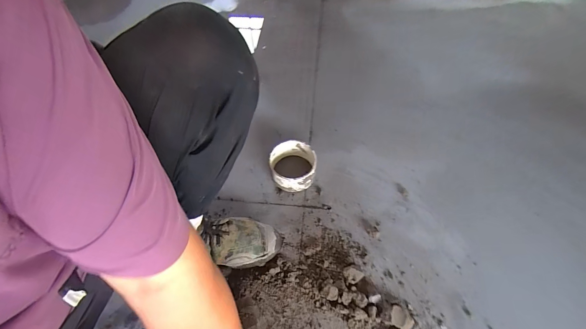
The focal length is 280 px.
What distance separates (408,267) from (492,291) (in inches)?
6.50

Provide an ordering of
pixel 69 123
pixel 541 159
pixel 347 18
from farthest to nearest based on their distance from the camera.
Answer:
pixel 347 18, pixel 541 159, pixel 69 123

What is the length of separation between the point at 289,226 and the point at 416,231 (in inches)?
11.15

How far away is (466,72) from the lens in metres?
0.931

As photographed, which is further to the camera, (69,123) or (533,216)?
(533,216)

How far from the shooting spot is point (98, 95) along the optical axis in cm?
19.4

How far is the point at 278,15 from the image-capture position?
1.069 meters

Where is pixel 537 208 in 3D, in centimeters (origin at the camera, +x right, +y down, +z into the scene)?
(57.5, 10.3, 64.9)

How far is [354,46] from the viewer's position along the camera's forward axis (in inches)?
38.93

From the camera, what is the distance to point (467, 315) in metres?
0.531

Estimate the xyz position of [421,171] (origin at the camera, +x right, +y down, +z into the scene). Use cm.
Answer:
(32.2, 1.7, 68.9)

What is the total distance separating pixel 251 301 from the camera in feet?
1.765

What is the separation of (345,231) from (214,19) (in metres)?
0.490

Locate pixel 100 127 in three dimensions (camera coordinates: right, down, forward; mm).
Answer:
(-135, -26, 194)

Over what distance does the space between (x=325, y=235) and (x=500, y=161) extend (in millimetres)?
492

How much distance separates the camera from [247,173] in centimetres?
70.5

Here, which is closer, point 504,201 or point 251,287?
point 251,287

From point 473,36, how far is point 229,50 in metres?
0.942

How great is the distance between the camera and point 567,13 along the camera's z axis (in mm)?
934

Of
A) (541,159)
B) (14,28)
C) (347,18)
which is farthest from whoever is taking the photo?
(347,18)

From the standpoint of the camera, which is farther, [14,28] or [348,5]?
[348,5]

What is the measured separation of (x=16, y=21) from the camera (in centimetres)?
14.2

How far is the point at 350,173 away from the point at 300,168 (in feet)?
0.421
